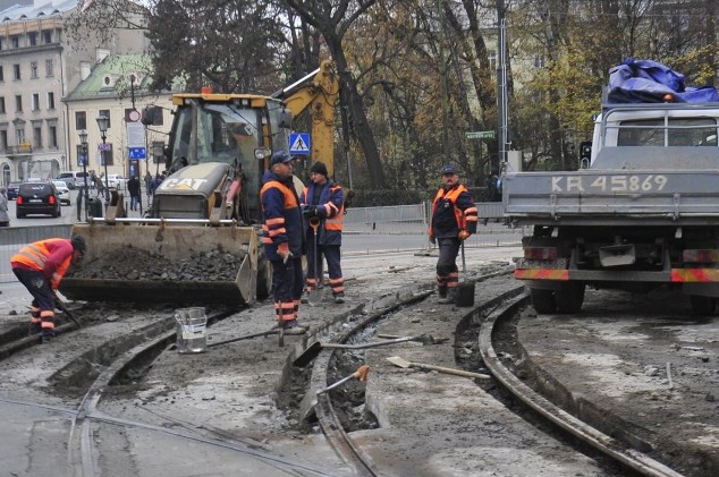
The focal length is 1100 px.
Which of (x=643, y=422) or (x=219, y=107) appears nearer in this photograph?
(x=643, y=422)

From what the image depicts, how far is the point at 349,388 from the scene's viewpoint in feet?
29.4

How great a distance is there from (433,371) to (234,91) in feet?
93.9

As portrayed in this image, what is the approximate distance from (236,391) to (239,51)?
26313 mm

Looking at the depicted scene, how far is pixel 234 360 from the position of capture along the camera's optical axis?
10.3 metres

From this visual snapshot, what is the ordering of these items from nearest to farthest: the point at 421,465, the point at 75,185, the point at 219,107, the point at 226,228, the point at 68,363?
the point at 421,465
the point at 68,363
the point at 226,228
the point at 219,107
the point at 75,185

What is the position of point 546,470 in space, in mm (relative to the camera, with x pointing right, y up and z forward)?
(1082, -1348, 6331)

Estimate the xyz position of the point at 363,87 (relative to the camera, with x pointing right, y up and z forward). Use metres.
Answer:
(0.15, 5.71, 41.74)

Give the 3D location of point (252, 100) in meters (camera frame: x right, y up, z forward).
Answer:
(-1.58, 2.04, 16.27)

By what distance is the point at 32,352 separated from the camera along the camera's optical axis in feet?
36.0

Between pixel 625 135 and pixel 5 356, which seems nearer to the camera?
pixel 5 356

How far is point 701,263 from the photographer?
39.3ft

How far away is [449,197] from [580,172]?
2499 mm

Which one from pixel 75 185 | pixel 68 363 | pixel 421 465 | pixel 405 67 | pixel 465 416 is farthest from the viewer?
pixel 75 185

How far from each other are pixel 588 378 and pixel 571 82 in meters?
29.7

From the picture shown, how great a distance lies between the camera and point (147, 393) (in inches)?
346

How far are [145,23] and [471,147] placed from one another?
48.2ft

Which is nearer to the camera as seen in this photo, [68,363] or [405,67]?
[68,363]

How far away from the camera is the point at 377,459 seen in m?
6.54

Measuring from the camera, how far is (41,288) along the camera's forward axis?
38.0 ft

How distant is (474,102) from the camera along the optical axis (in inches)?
2228

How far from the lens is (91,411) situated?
7978mm

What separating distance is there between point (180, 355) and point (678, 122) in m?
7.38
